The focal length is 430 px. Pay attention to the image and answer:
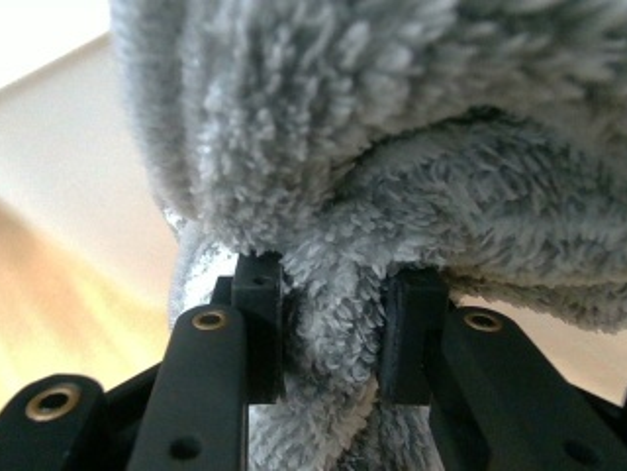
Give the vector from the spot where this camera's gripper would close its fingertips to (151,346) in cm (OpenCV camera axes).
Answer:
(-8.7, 5.4, 11.1)

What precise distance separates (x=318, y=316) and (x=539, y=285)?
0.044 m

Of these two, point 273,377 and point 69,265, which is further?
point 69,265

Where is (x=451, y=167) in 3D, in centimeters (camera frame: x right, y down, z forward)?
(2.2, -1.1, 6.9)

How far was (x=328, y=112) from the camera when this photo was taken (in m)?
0.060

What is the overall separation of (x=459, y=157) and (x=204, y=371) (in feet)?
0.165

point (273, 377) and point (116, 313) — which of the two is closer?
point (273, 377)

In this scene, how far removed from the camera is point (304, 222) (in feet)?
0.252

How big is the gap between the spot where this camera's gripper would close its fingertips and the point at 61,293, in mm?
226

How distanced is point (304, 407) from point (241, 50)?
0.213ft

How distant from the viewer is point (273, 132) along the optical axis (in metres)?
0.062

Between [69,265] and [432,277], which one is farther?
[69,265]

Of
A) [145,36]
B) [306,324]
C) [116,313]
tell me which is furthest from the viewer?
[116,313]

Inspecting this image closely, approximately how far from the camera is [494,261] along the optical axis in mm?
76

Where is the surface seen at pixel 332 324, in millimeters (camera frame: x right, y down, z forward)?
(3, 17, 79)

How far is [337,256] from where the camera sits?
77 mm

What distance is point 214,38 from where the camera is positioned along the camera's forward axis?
0.057 meters

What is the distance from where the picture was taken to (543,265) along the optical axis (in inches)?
2.95

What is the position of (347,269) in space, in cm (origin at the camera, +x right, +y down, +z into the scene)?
(0.6, 0.6, 7.7)

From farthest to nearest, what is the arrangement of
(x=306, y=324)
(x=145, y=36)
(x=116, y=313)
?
(x=116, y=313), (x=306, y=324), (x=145, y=36)

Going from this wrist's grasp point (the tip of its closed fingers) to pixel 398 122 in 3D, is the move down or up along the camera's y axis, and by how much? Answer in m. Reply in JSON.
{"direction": "up", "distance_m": 0.022}

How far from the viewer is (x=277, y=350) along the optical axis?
78mm

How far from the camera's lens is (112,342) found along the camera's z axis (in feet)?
0.756

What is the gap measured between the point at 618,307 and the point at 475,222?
1.40 inches

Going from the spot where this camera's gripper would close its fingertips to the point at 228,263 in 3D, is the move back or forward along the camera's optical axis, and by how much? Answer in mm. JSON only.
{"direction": "back", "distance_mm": 23}

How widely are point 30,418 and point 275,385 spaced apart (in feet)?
0.135
